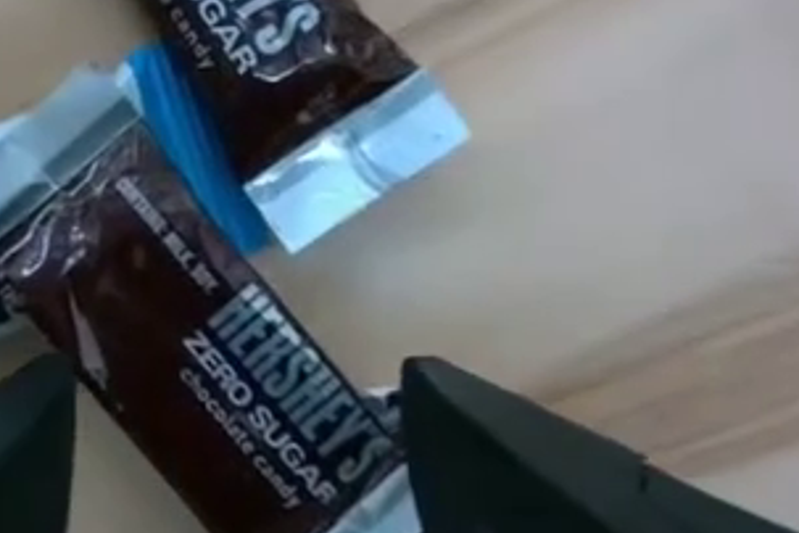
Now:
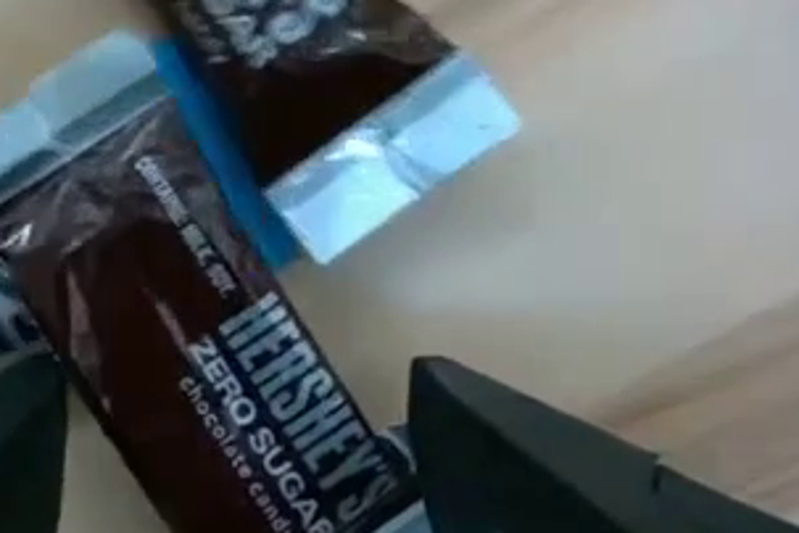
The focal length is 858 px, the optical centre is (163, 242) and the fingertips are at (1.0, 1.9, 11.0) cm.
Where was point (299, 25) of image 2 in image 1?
[278, 37]
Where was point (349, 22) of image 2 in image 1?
[322, 37]
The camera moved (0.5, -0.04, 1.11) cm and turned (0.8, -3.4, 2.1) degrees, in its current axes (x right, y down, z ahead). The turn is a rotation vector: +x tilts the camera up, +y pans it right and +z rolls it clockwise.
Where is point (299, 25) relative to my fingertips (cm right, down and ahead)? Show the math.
Match in image 1: (278, 37)
Lens distortion: small
Corrected for the turn = (278, 37) rotated by (-0.8, 3.4, -2.1) degrees = (322, 43)
Parallax in x = 322 - 299 = 23 px
Pixels from centre = 322 - 163 = 159 px
Depth = (focal length * move right - pixels from centre * move ahead) / parallax = (858 * 0.5 - 159 * 1.11) / 23 = (429 - 176.49) / 23 = 252.51 / 23 = 11.0 cm
Right of the camera = (x - centre x) * depth / focal length = (299 - 163) * 11.0 / 858 = 1.7 cm
Down from the camera = (y - centre y) * depth / focal length = (25 - 242) * 11.0 / 858 = -2.8 cm
From the fingertips = (right, down, depth) - fingertips = (1.7, -2.8, 11.0) - (1.0, 1.9, 11.0) = (0.7, -4.7, 0.0) cm
Between the fingers? no
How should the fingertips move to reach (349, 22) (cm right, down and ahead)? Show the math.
Match in image 1: (322, 37)
Lens distortion: small
Corrected for the turn = (322, 37) rotated by (-0.8, 3.4, -2.1) degrees = (367, 40)
Parallax in x = 367 - 349 = 18 px
Pixels from centre = 367 - 163 = 204 px
Depth = (focal length * move right - pixels from centre * move ahead) / parallax = (858 * 0.5 - 204 * 1.11) / 18 = (429 - 226.44) / 18 = 202.56 / 18 = 11.3 cm
Right of the camera = (x - centre x) * depth / focal length = (349 - 163) * 11.3 / 858 = 2.4 cm
Down from the camera = (y - centre y) * depth / focal length = (22 - 242) * 11.3 / 858 = -2.9 cm
From the fingertips = (right, down, depth) - fingertips = (2.4, -2.9, 11.3) - (1.0, 1.9, 11.0) = (1.4, -4.8, 0.3) cm
Between the fingers? no
